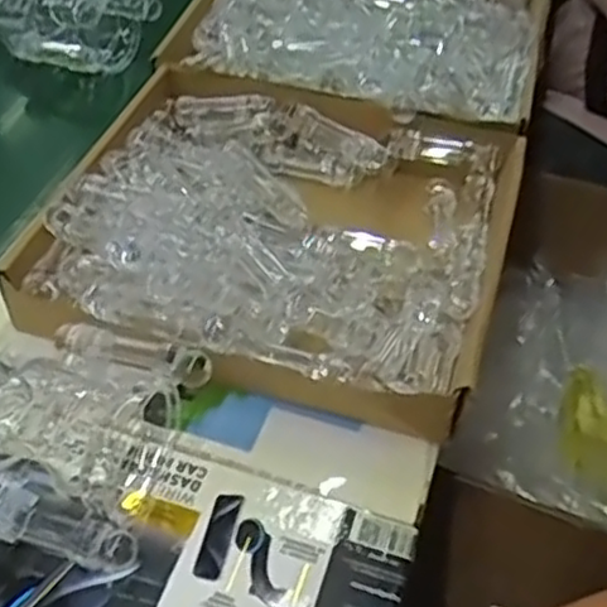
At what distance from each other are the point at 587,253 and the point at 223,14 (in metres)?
0.454

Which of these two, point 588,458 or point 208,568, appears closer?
point 208,568

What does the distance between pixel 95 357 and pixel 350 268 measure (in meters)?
0.173

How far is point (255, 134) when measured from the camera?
669 mm

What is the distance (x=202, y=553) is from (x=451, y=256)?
0.266 meters

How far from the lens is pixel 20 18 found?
787 millimetres

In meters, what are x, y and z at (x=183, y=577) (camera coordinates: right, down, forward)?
(-0.064, 0.146, 0.442)

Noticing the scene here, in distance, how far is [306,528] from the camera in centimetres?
46.4

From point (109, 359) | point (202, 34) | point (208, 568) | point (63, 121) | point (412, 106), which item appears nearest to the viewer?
point (208, 568)

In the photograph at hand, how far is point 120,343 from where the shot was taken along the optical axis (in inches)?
19.38

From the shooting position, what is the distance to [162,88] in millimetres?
685

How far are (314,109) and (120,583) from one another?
0.401 metres

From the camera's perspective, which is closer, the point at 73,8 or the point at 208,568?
the point at 208,568

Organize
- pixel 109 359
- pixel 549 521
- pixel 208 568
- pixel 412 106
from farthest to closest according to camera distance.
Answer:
pixel 412 106, pixel 549 521, pixel 109 359, pixel 208 568

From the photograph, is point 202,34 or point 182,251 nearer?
point 182,251

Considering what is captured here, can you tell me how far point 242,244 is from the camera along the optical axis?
52.3 cm

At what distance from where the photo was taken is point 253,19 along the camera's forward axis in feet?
2.411

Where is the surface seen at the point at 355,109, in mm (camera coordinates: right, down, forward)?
(41, -155, 655)

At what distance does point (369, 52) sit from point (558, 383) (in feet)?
1.224

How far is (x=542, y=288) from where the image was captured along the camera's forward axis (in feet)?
2.789

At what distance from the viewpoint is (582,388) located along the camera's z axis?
771 mm

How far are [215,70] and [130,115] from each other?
11.6 centimetres

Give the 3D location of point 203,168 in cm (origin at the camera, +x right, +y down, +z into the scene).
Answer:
(-7.5, -10.1, 61.5)
